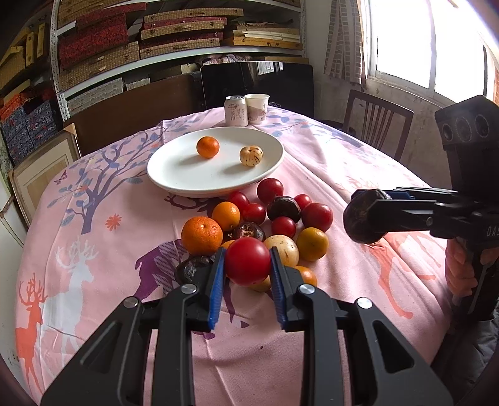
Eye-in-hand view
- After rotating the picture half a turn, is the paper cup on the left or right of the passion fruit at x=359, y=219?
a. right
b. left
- a
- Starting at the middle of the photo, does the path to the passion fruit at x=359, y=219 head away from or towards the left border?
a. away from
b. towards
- a
